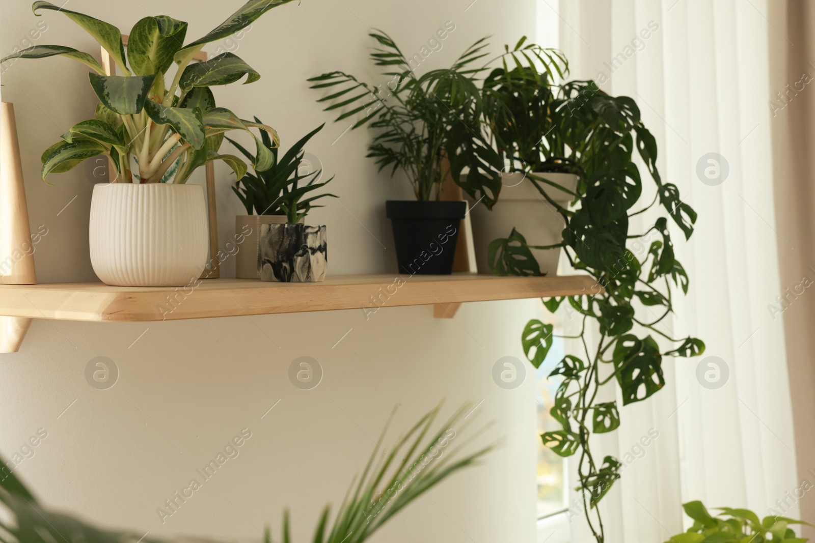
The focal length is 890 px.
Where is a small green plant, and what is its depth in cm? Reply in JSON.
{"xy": [280, 182], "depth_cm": 119.8}
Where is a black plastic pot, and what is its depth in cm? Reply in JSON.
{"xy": [426, 234], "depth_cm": 132.6}
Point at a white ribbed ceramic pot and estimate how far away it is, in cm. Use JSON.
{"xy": [148, 233], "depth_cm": 95.1}
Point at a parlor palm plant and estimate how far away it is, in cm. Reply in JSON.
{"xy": [422, 143], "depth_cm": 139.0}
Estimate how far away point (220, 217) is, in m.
1.227
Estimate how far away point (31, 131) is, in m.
1.044
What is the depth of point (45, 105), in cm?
105.4
